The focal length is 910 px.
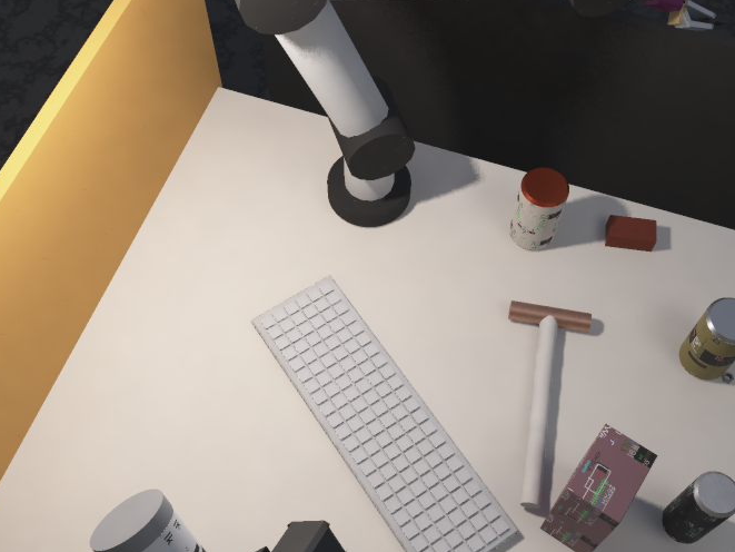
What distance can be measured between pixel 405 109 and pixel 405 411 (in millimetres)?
708

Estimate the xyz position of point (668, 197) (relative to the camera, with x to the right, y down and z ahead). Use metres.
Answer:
(0.549, -0.143, 1.669)

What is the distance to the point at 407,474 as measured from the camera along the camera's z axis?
115.6 centimetres

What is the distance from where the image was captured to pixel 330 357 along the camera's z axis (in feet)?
4.05

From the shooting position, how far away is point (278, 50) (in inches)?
66.49

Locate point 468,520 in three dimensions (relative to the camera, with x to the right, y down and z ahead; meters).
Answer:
(0.125, 0.302, 1.132)

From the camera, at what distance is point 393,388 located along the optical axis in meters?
1.21

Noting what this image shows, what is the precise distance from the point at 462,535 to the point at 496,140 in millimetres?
819

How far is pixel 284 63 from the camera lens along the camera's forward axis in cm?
171.6

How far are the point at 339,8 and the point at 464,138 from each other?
1.148ft

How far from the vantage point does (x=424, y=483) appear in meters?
1.15

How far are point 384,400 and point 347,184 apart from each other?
328 mm

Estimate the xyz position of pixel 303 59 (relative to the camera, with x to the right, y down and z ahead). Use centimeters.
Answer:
(-7.4, -24.8, 104.6)

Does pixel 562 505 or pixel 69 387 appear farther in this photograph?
pixel 69 387

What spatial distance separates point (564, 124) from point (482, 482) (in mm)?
715

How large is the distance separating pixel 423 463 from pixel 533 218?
0.37 m

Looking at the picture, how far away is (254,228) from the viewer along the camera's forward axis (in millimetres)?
1354

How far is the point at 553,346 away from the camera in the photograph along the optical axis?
1.24 metres

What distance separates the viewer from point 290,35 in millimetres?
1003
